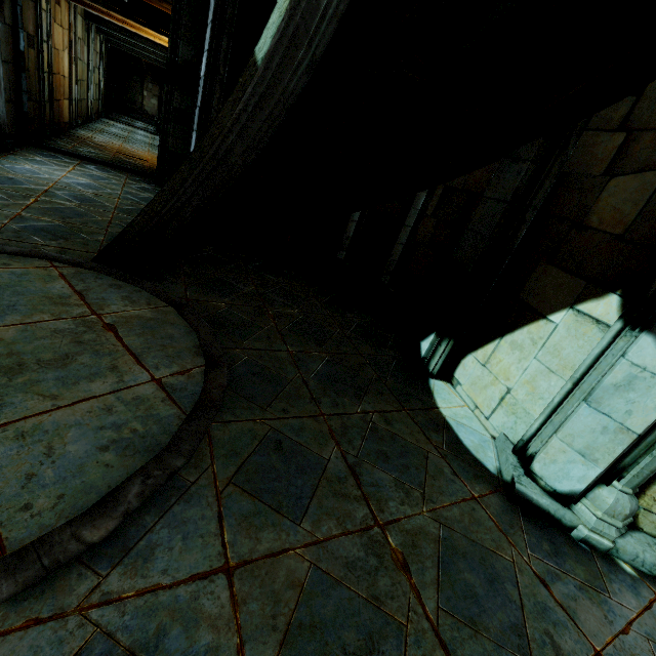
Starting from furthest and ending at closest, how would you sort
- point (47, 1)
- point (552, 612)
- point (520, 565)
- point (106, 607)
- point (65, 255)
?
point (47, 1)
point (65, 255)
point (520, 565)
point (552, 612)
point (106, 607)

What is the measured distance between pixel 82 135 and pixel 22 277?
11.5 m

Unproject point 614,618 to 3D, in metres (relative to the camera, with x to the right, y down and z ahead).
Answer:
(1.78, 1.80, 2.04)

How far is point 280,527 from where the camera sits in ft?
6.05

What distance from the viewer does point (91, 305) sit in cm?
302

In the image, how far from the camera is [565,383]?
104 inches

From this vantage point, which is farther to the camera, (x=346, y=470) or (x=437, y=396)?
(x=437, y=396)

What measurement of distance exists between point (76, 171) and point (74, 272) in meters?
4.95

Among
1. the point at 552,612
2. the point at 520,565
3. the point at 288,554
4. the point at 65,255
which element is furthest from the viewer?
the point at 65,255

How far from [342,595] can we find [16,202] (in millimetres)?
5984

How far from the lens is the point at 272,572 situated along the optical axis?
1.64 m

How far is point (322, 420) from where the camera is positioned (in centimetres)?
271

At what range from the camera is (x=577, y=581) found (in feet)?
7.16

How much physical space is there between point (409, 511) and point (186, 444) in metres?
1.54

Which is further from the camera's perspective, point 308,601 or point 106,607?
point 308,601

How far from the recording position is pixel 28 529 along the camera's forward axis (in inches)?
57.6

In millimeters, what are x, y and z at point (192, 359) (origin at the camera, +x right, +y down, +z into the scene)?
(-1177, 271, 2842)

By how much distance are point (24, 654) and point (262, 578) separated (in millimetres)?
879

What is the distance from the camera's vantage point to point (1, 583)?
4.17 ft

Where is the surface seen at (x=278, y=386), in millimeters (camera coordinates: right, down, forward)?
(-440, 522, 2904)

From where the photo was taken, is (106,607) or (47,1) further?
(47,1)

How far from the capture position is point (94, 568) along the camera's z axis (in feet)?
4.68

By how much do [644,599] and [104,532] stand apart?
3.40m
